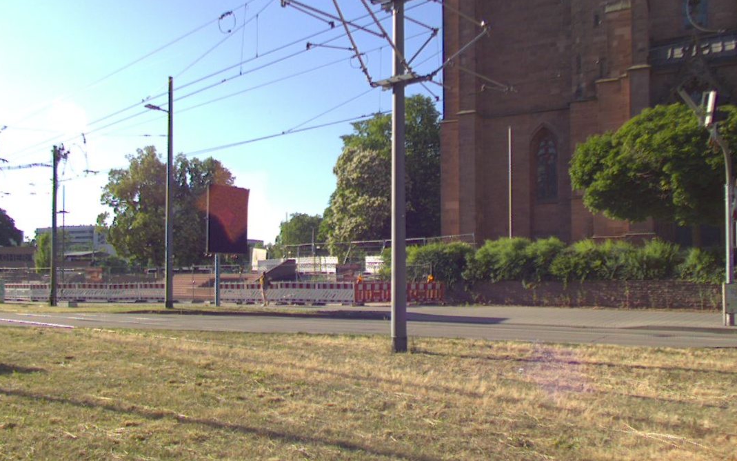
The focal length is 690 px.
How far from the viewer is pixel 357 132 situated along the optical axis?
73.2 meters

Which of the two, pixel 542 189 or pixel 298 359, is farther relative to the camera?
pixel 542 189

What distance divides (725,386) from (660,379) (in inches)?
32.8

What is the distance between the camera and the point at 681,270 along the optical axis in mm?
27598

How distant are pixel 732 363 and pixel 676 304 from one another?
16029 mm

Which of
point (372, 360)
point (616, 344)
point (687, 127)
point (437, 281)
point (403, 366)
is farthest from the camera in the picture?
point (437, 281)

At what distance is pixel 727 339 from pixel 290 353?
35.8ft

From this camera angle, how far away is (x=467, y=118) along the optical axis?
45.2 m

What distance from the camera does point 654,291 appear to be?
27830 mm

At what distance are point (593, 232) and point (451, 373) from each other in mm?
33368

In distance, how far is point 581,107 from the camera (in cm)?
4274

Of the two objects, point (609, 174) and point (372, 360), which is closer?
point (372, 360)

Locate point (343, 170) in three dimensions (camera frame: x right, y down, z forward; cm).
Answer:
(-241, -539, 6466)

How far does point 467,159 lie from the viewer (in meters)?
45.0

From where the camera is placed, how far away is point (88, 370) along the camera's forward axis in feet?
35.9

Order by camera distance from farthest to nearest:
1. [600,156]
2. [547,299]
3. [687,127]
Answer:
[547,299]
[600,156]
[687,127]

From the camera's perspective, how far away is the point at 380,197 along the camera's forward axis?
62.7 m

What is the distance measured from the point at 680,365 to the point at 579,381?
2.82 metres

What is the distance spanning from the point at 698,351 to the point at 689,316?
39.8 ft

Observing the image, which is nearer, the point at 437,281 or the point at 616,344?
the point at 616,344

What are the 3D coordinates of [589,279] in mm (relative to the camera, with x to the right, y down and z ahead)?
(9054, 1996, 29354)

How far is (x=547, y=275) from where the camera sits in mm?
30444

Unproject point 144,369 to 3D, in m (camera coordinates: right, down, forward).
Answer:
(-3.75, 2.25, 11.15)
